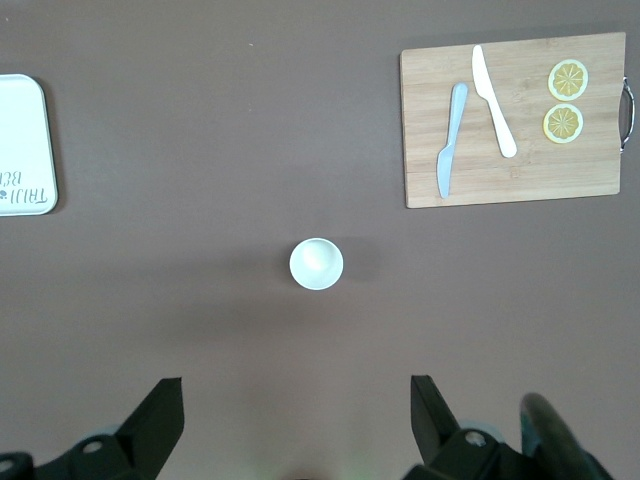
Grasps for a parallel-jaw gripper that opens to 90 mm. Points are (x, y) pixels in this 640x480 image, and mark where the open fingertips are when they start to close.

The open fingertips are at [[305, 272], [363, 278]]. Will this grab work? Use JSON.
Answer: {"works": false, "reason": "finger_hits_object"}

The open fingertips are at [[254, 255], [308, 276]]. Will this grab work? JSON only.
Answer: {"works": false, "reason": "finger_hits_object"}

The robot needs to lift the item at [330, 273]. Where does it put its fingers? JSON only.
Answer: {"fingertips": [[289, 253], [345, 267]]}

